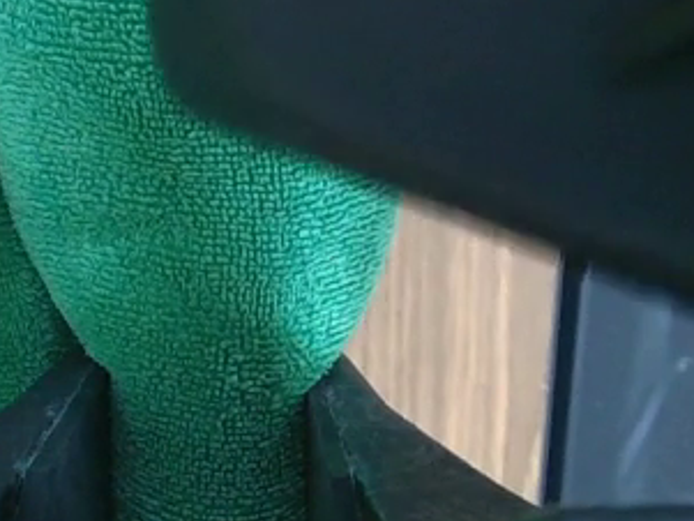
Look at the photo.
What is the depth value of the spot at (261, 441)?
12.3 centimeters
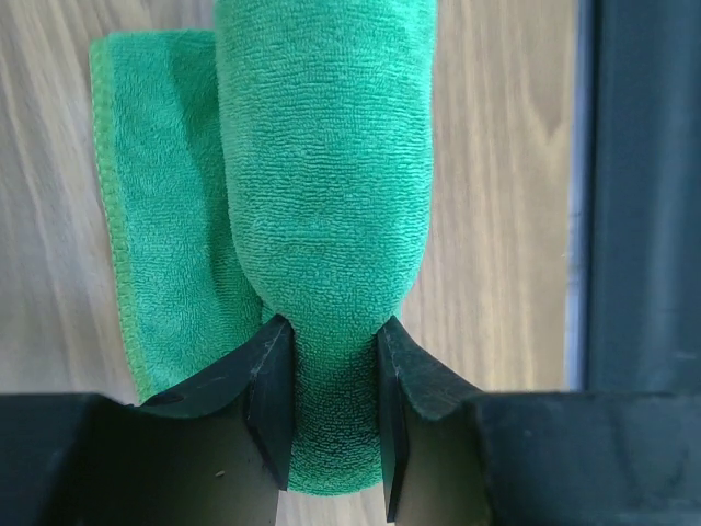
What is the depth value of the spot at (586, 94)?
21.1 centimeters
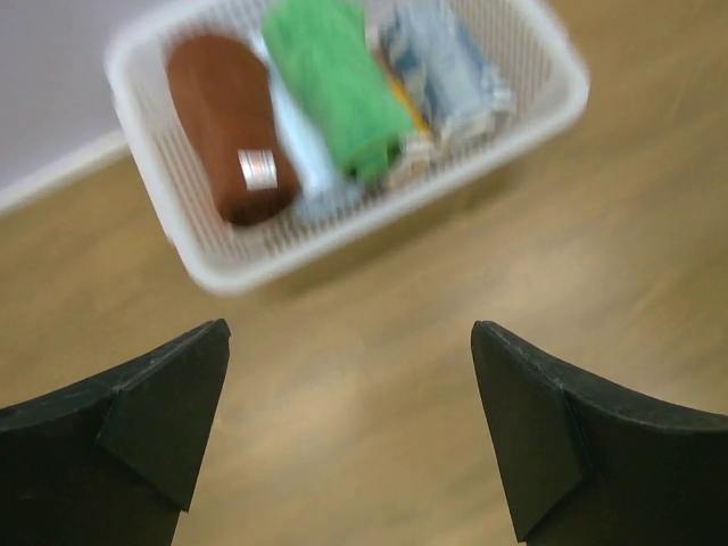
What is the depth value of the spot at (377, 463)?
39.6 centimeters
